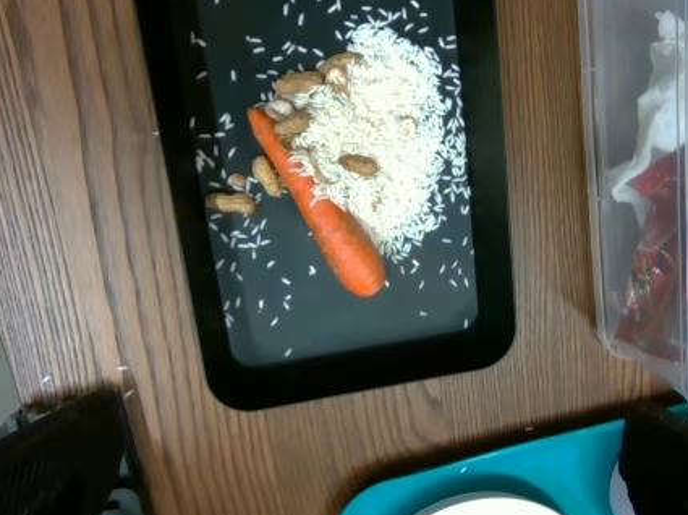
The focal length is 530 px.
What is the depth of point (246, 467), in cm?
35.4
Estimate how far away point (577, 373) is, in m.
0.383
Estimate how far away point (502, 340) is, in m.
0.366
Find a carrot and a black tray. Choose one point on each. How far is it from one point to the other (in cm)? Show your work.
Carrot: at (342, 237), depth ~ 30.9 cm
Black tray: at (319, 342), depth ~ 34.5 cm
Offset across the image ~ 7.1 cm
Depth offset = 34.5 - 30.9 = 3.6 cm
Distance = sqrt(offset across the image**2 + depth offset**2) = sqrt(7.1**2 + 3.6**2) = 8.0 cm
